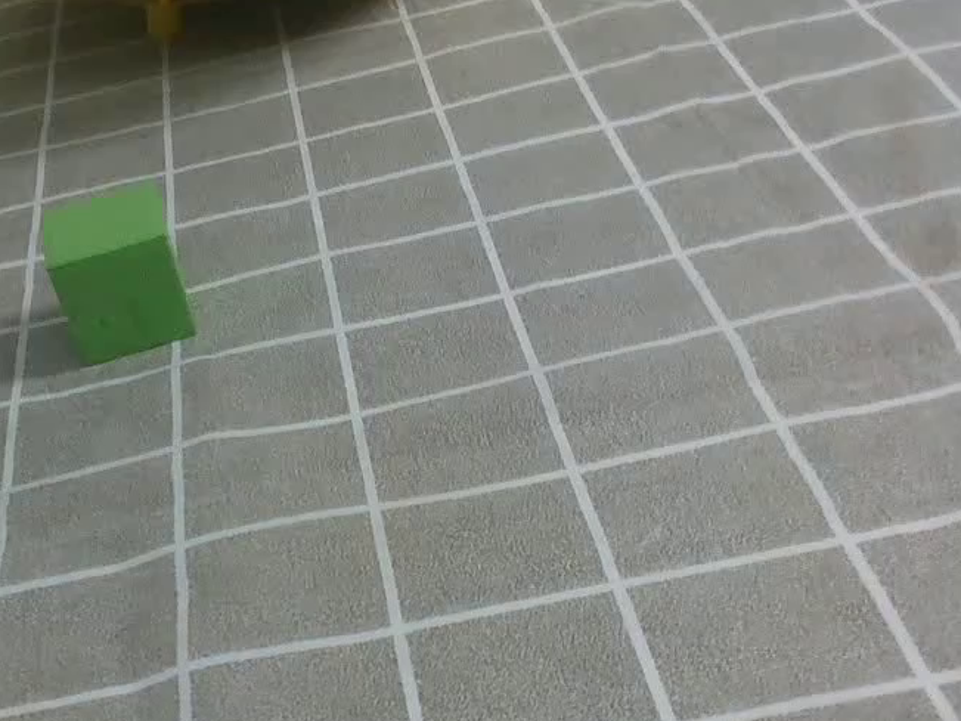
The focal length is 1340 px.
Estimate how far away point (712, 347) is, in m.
0.346
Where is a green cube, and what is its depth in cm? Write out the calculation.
Pixel: (102, 234)
Edge pixels: (95, 197), (138, 351)
Size in the image = √((138 − 95)² + (351 − 197)²) = 160 px
Actual size ≈ 4.8 cm
Distance = focal length × actual size / size in the image = 1340 × 4.8 / 160 = 40.2 cm
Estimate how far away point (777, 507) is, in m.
0.300
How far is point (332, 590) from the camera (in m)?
0.311
